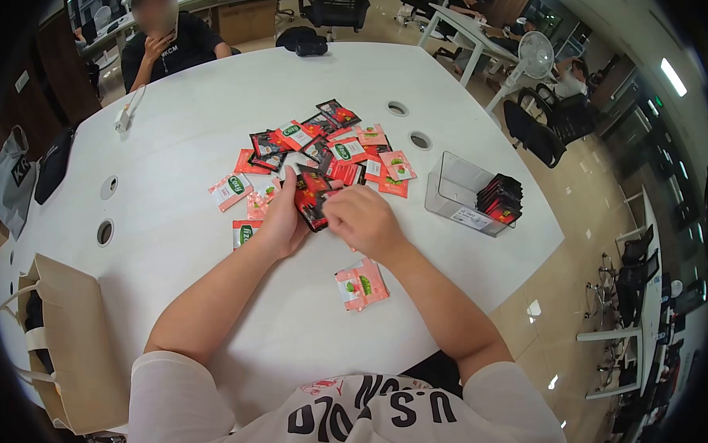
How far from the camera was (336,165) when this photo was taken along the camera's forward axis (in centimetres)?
47.2

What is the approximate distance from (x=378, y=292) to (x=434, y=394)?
0.635ft

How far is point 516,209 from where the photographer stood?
42.8 cm

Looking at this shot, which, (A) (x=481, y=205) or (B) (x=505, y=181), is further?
(A) (x=481, y=205)

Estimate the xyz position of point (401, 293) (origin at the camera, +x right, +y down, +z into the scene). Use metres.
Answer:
(0.082, 0.126, 0.404)

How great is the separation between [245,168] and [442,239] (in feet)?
1.378

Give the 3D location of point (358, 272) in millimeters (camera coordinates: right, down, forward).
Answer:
(7, 84, 399)

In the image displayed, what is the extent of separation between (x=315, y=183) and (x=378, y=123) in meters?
0.286

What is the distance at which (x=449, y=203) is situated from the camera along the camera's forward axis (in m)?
0.485

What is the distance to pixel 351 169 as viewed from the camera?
0.480 m

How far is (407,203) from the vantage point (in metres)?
0.488

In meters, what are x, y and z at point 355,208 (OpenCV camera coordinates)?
(0.002, -0.016, 0.307)

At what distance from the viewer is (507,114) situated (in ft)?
4.427

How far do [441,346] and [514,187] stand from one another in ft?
1.179

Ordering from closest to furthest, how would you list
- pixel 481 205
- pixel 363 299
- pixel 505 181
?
pixel 363 299, pixel 505 181, pixel 481 205

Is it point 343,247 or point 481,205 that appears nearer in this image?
point 343,247

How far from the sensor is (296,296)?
1.206ft

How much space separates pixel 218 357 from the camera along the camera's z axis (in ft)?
0.953

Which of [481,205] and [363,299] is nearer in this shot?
[363,299]

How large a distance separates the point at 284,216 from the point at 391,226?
0.489ft

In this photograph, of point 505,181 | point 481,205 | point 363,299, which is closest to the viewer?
point 363,299

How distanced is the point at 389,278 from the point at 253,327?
0.249 metres

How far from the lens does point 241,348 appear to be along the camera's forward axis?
12.19 inches
